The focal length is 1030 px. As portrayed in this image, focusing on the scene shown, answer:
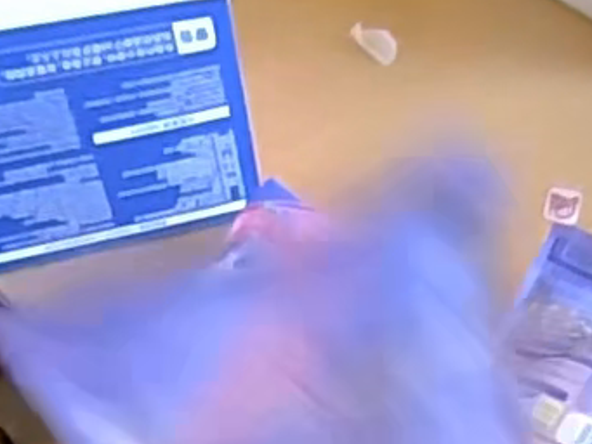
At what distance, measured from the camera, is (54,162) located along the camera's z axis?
2.259 ft

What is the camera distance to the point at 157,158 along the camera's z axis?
0.70 metres

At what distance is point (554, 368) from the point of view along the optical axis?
560 millimetres

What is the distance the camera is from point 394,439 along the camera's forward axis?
1.031ft

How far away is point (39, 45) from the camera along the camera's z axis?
64.1 centimetres

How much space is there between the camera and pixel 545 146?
0.78 metres

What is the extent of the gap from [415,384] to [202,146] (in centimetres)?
42.2

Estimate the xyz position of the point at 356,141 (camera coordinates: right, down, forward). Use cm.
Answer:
(4.9, -6.2, 81.6)

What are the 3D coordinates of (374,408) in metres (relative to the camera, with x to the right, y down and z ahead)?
(0.024, 0.056, 0.310)

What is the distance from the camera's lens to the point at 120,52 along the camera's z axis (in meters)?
0.65

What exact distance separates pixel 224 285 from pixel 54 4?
383mm

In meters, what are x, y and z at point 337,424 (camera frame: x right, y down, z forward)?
(0.013, 0.061, 0.311)

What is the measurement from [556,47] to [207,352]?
0.64 metres

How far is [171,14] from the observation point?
2.103ft

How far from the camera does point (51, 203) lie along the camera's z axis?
0.71 metres
